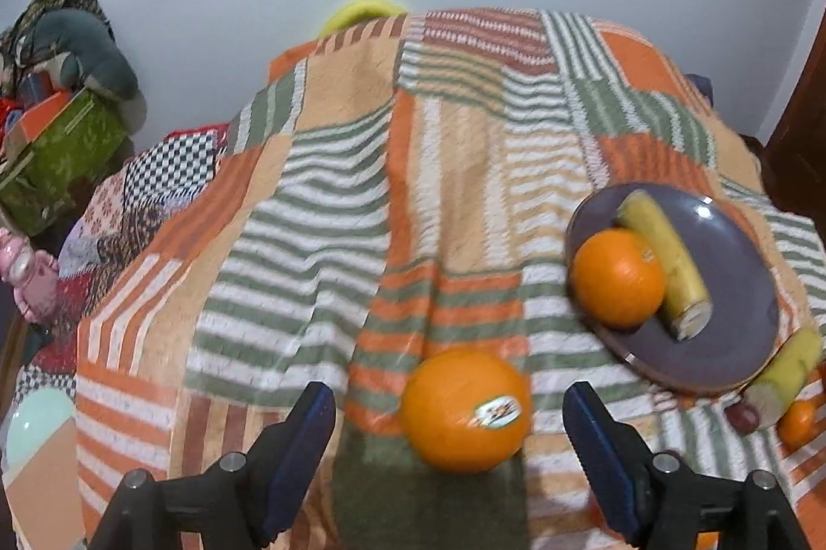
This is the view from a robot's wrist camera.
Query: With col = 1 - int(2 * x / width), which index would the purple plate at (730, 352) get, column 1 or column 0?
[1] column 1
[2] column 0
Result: 2
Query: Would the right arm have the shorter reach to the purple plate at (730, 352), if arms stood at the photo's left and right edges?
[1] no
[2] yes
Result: 2
